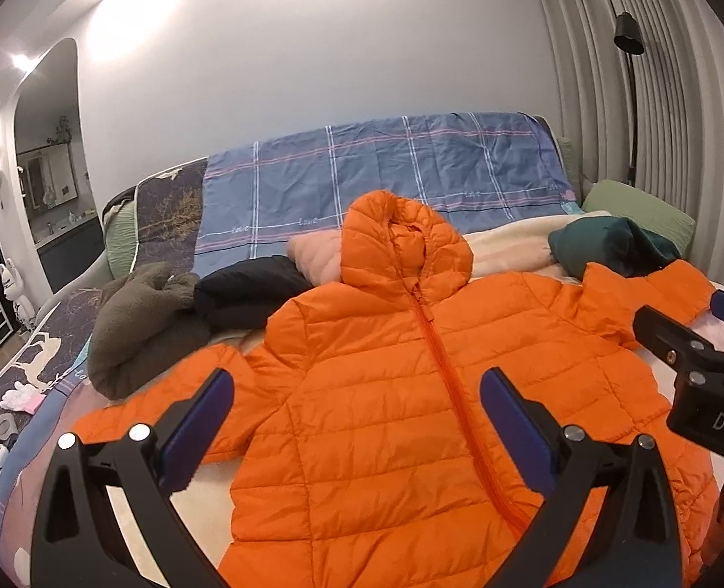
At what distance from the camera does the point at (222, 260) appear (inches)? I'd estimate 38.3in.
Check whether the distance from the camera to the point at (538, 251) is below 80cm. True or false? True.
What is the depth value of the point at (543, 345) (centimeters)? I'd say 30.5cm.
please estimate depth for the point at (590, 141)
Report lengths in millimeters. It's 1033mm away.
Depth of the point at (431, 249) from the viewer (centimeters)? It's about 47.5cm away.
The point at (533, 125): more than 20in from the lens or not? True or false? True.
